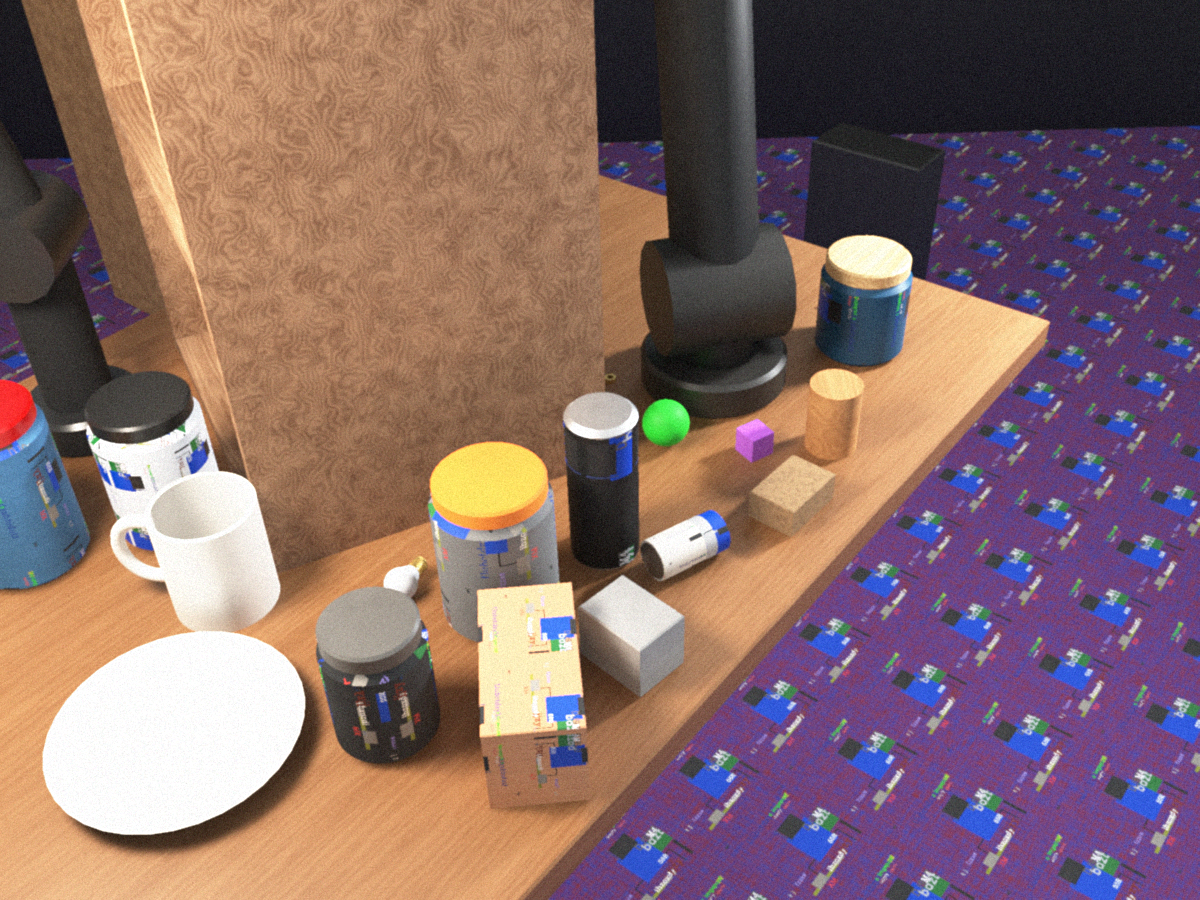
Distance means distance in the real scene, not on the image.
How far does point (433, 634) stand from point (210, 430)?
0.336 metres

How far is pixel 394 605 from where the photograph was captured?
769mm

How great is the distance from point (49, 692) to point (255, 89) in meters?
0.439

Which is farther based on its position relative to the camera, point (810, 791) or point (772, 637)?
point (810, 791)

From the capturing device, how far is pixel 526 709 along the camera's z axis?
29.07 inches

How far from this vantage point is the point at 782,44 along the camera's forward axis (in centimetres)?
343.8

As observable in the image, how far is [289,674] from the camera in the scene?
83.6cm

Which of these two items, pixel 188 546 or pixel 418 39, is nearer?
pixel 418 39

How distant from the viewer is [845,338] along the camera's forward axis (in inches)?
43.93

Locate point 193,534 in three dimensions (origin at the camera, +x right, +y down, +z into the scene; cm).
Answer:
(-30.4, 6.3, 91.8)

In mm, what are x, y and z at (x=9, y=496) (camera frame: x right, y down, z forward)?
(-422, 33, 879)

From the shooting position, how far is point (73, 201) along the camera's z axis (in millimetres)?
992

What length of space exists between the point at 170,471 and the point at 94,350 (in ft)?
0.634

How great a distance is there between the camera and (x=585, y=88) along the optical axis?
32.76 inches

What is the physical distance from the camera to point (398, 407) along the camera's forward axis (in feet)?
2.975

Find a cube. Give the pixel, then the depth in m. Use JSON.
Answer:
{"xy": [754, 440], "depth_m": 1.018}

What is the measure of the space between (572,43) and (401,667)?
0.418 m

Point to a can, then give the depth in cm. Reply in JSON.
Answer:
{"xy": [602, 480], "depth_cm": 87.3}

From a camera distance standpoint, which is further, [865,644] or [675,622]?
[865,644]
